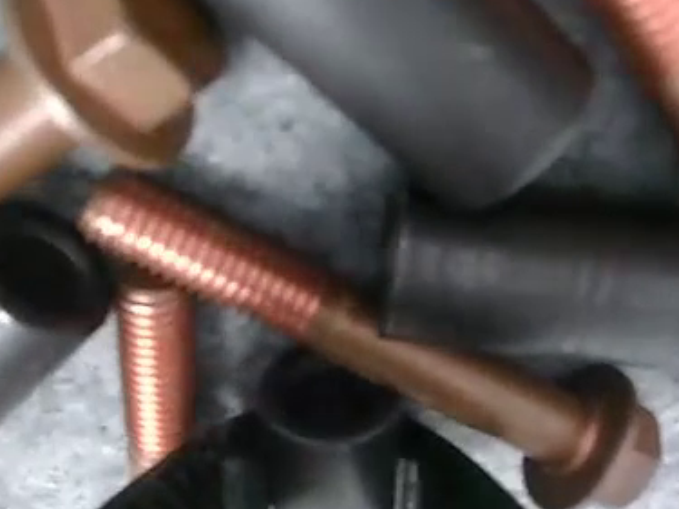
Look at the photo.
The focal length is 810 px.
In terms of distance to the camera, between pixel (40, 104) and pixel (384, 433) the larger belongs to pixel (384, 433).
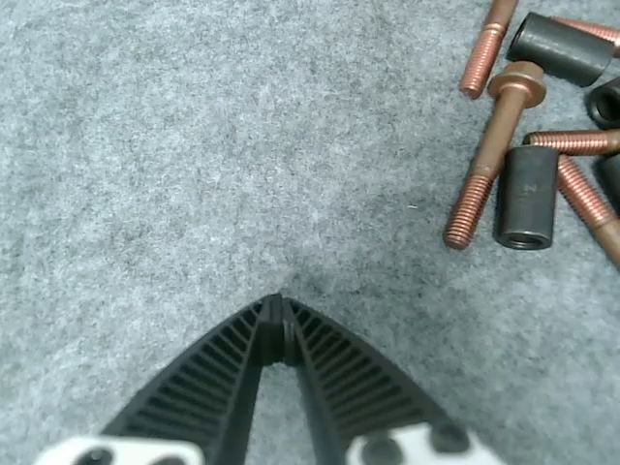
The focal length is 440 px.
In terms of distance to the camera, between pixel (571, 298) and pixel (470, 48) the larger belongs to pixel (470, 48).
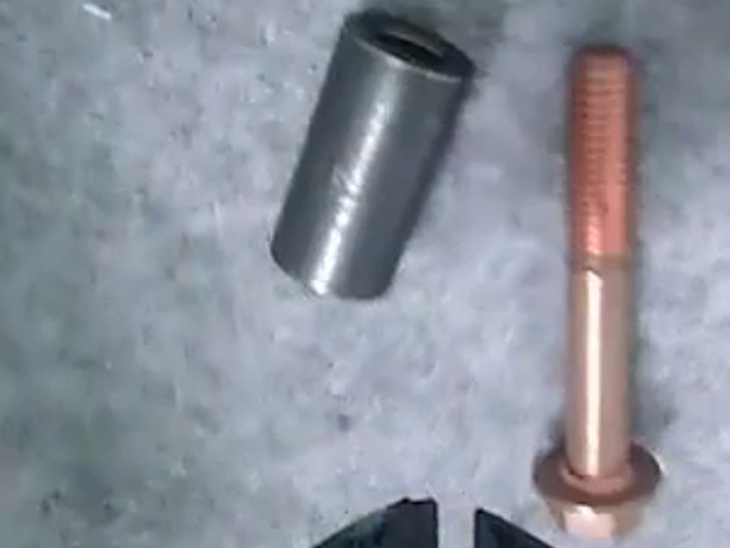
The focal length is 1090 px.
In terms of distance to the camera, between pixel (290, 15) and pixel (205, 371) the larger belongs to pixel (205, 371).
